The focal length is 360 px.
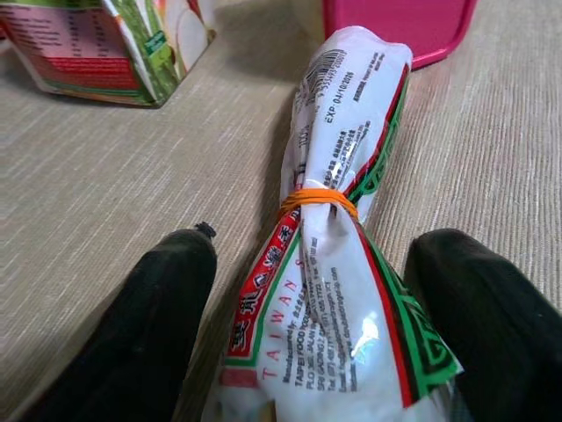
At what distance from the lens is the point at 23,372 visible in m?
0.095

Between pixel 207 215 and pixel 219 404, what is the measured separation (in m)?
0.065

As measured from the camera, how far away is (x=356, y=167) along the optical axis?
0.326ft

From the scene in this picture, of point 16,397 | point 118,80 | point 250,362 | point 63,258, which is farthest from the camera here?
point 118,80

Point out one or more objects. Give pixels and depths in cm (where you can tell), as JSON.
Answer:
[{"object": "orange rubber band", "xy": [318, 199]}, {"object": "noodle bag", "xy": [338, 265], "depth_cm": 7.5}]

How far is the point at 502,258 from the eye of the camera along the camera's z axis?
0.075m

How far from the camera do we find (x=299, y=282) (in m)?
0.076

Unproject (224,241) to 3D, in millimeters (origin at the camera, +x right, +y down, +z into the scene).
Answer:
(-19, 9, 114)

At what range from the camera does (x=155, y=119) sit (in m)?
0.154

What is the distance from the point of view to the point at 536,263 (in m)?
0.100

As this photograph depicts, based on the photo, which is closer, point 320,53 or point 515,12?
point 320,53

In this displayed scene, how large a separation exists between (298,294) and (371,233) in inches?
1.79

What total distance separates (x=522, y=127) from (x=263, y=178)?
0.097 m

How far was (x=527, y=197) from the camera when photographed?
0.372 feet

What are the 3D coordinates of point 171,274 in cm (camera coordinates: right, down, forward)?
(-2.4, 1.3, 7.7)

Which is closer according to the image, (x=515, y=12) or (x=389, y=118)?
(x=389, y=118)

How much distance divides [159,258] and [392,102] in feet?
0.269

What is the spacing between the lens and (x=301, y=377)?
65 mm
